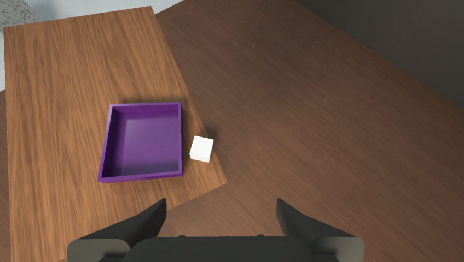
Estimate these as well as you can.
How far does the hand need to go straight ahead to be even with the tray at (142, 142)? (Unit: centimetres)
27.3
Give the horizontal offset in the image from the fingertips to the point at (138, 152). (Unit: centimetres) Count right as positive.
-18.6
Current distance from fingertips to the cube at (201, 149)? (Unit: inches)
9.6
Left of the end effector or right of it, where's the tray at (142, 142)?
left
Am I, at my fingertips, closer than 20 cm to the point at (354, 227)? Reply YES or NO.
NO
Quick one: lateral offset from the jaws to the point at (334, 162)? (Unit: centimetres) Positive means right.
27.4
